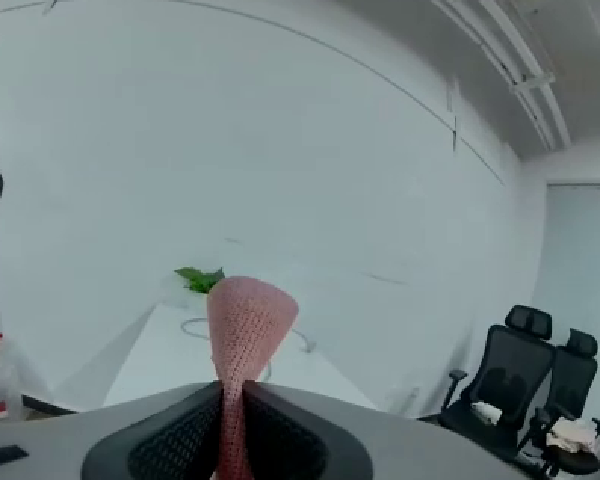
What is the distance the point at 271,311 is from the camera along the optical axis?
0.413 feet

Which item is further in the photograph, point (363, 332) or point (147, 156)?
point (363, 332)

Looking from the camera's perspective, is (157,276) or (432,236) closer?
(157,276)

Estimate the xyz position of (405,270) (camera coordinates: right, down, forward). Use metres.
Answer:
(0.602, 0.163, 1.290)

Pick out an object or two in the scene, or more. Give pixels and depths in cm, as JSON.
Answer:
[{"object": "cloth", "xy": [245, 326], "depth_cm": 11.1}]

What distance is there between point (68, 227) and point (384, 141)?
1.500 meters

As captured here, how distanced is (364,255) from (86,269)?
1242mm

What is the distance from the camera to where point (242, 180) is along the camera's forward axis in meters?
0.887

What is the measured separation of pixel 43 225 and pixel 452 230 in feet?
7.177

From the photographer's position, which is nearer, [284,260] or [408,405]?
[284,260]

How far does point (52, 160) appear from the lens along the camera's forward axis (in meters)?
0.550

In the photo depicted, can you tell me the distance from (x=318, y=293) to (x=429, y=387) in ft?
4.626

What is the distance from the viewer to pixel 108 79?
0.625 metres

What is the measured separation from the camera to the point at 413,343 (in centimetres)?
138.5

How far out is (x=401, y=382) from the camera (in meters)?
1.389

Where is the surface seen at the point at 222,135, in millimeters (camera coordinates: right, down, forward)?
(-287, -424, 844)

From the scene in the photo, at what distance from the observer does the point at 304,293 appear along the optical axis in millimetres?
1027

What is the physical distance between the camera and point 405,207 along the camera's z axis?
126.2cm
